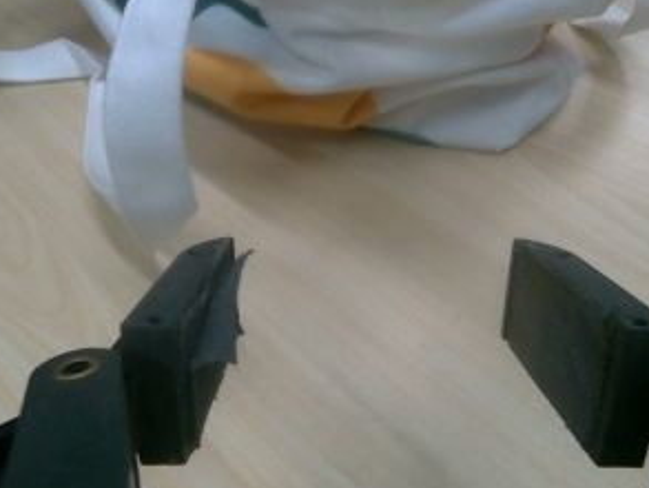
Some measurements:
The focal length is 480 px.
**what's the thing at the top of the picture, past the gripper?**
a white fabric bag

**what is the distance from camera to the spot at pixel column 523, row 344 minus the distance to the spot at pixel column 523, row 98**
-11.4 cm

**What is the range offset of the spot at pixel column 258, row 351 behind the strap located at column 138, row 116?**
4.0 cm

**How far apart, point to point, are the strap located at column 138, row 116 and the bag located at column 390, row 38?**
9.6 cm

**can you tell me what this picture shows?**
a white cloth bag with orange and dark teal patches lies on a light wood-grain surface, with the two black jaws of a gripper open in front of it.

